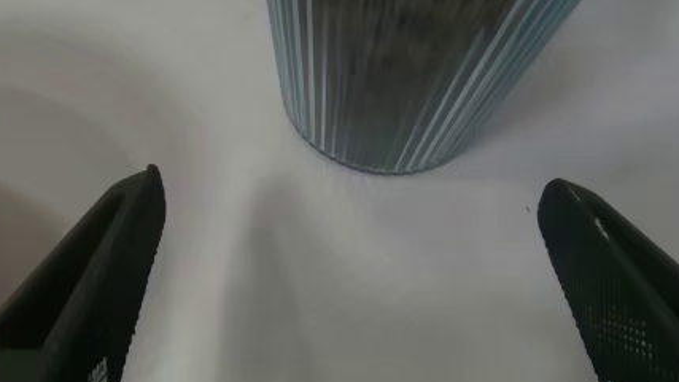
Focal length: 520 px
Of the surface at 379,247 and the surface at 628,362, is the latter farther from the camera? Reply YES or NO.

NO

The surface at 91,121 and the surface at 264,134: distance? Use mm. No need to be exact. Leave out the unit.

60

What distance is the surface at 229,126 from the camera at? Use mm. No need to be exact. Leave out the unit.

178

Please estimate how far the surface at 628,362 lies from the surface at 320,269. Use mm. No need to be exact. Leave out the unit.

90

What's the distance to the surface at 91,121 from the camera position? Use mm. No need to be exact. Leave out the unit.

174

